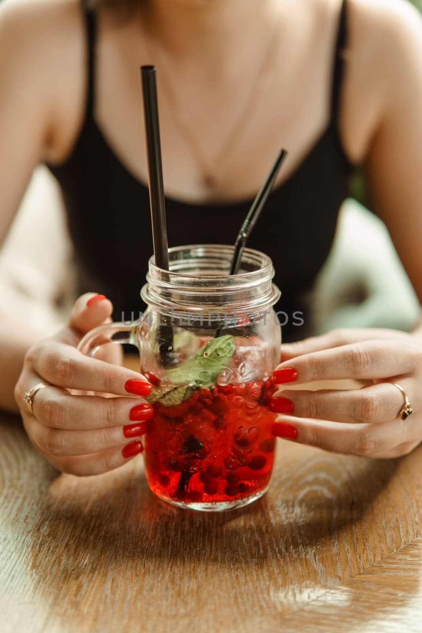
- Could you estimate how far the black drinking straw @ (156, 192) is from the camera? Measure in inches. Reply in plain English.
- Looking through the camera, the black drinking straw @ (156, 192) is about 18.0 inches away.
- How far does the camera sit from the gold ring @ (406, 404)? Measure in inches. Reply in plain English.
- The distance between the lens and the gold ring @ (406, 404) is 19.6 inches.
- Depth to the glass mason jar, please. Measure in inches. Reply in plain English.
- From the viewpoint of this photo, the glass mason jar is 18.2 inches away.
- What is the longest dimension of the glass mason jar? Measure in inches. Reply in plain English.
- Measured end to end, the glass mason jar is approximately 5.3 inches.
